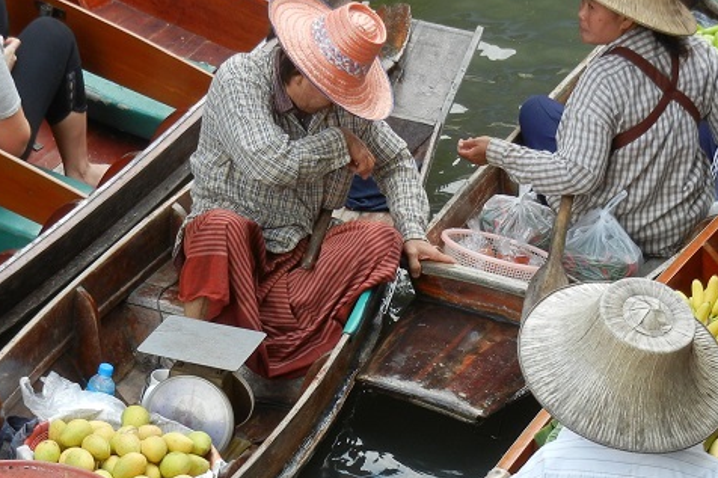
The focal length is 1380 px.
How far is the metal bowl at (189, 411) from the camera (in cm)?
453.5
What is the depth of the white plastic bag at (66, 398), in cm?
450.4
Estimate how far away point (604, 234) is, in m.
5.047
